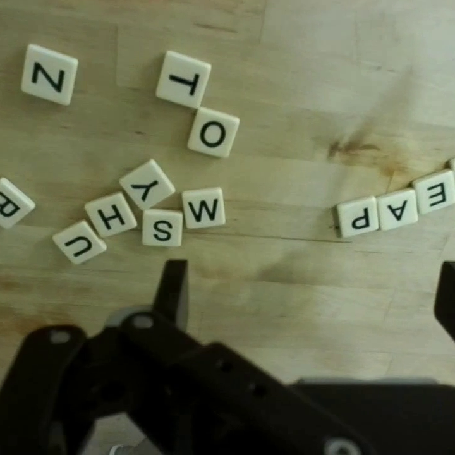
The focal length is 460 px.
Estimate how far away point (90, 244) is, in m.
0.220
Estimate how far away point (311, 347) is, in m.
0.273
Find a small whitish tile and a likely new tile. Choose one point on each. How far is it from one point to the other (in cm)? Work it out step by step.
Small whitish tile: pixel (2, 203), depth ≈ 20.6 cm
Likely new tile: pixel (215, 125), depth ≈ 19.7 cm
Difference across the image ≈ 10.0 cm
Depth difference = 20.6 - 19.7 = 0.9 cm
Straight-line distance = √(difference across the image² + depth difference²) = √(10.0² + 0.9²) = 10.0 cm
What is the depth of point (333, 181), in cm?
21.9
